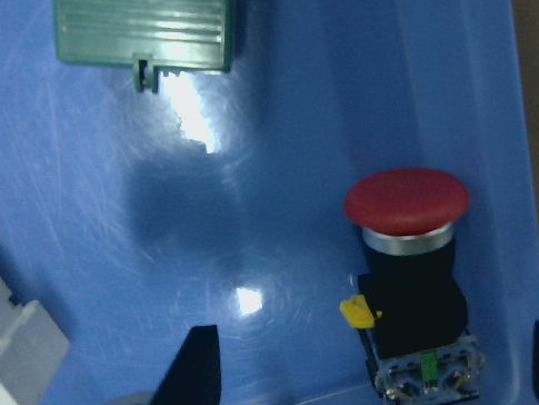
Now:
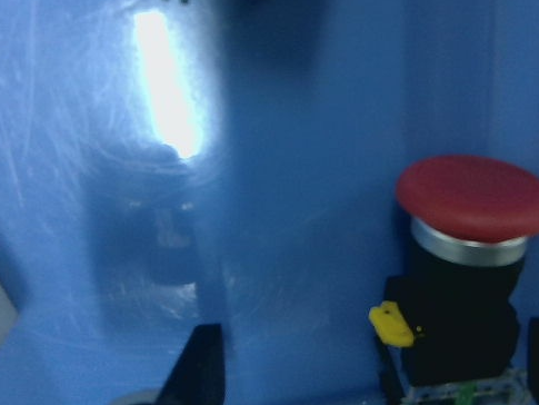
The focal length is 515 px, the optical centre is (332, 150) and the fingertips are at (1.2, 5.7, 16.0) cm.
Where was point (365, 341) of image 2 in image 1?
[351, 334]
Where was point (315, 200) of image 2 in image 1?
[288, 223]
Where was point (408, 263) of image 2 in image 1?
[372, 262]
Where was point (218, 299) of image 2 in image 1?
[228, 313]
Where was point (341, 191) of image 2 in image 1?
[308, 213]
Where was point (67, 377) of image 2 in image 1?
[113, 390]
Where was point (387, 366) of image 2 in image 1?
[367, 351]
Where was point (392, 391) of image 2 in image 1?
[373, 369]
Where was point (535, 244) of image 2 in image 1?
[459, 228]
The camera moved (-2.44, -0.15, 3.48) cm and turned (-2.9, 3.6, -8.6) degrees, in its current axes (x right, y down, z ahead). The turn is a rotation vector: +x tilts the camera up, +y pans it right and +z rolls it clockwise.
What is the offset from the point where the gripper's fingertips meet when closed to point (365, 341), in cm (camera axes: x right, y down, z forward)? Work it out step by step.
In image 1: (351, 334)
Lens distortion: small
Corrected for the turn = (351, 334) rotated by (2.9, -3.6, 8.6) degrees = (293, 304)
Parallax in x = 293 − 365 = -72 px
Pixels from centre = 293 − 332 = -39 px
Depth = (focal length × move right − pixels from centre × move ahead) / parallax = (515 × (-2.44) − (-39) × 3.48) / (-72) = (-1256.6 − (-135.72)) / (-72) = -1120.88 / (-72) = 15.6 cm
Right of the camera = (x − centre x) × depth / focal length = (365 − 332) × 15.6 / 515 = 1.0 cm
Down from the camera = (y − centre y) × depth / focal length = (341 − 150) × 15.6 / 515 = 5.8 cm
From the fingertips = (right, down, depth) − fingertips = (1.0, 5.8, 15.6) − (1.2, 5.7, 16.0) = (-0.2, 0.1, -0.4) cm
Is that point where the fingertips would close? yes
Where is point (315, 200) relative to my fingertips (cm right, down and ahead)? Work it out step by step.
In image 1: (288, 223)
Lens distortion: small
Corrected for the turn = (288, 223) rotated by (2.9, -3.6, 8.6) degrees = (247, 187)
Parallax in x = 247 − 315 = -68 px
Pixels from centre = 247 − 332 = -85 px
Depth = (focal length × move right − pixels from centre × move ahead) / parallax = (515 × (-2.44) − (-85) × 3.48) / (-68) = (-1256.6 − (-295.8)) / (-68) = -960.8 / (-68) = 14.1 cm
Right of the camera = (x − centre x) × depth / focal length = (315 − 332) × 14.1 / 515 = -0.5 cm
Down from the camera = (y − centre y) × depth / focal length = (200 − 150) × 14.1 / 515 = 1.4 cm
From the fingertips = (right, down, depth) − fingertips = (-0.5, 1.4, 14.1) − (1.2, 5.7, 16.0) = (-1.7, -4.3, -1.9) cm
Is that point where the fingertips would close? no
